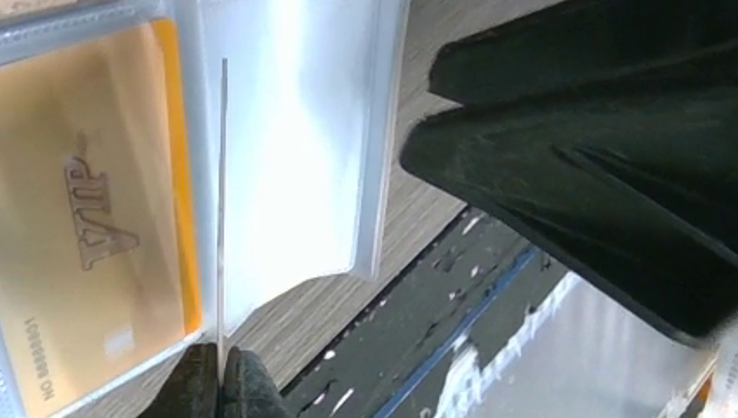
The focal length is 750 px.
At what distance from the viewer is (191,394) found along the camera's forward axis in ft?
0.353

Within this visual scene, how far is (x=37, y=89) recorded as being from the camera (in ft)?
0.457

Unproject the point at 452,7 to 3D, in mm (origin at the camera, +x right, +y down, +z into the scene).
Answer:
(26, -66, 262)

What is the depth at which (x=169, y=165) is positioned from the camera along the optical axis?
17.1cm

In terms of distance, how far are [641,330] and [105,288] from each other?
512 mm

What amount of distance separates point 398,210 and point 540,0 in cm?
9.9

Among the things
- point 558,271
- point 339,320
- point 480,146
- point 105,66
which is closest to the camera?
point 105,66

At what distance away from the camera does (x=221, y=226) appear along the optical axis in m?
0.189

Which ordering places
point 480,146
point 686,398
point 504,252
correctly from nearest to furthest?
point 480,146 → point 504,252 → point 686,398

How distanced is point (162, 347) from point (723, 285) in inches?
5.16

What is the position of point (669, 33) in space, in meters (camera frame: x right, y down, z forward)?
(0.069, -0.041, 0.195)

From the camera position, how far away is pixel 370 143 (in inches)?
8.37

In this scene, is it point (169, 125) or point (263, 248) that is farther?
point (263, 248)

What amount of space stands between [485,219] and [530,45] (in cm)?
14.3

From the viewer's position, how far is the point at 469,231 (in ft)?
1.087

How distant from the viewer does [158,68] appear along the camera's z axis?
16.1 cm

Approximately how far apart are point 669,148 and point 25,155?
0.421 feet

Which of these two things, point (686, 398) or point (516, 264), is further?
point (686, 398)

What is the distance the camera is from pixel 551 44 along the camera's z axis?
0.202 metres

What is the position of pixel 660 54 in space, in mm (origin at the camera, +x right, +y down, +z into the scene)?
(68, -36, 198)

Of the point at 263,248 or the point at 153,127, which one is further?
the point at 263,248

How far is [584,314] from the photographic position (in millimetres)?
483

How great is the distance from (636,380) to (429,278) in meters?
0.400
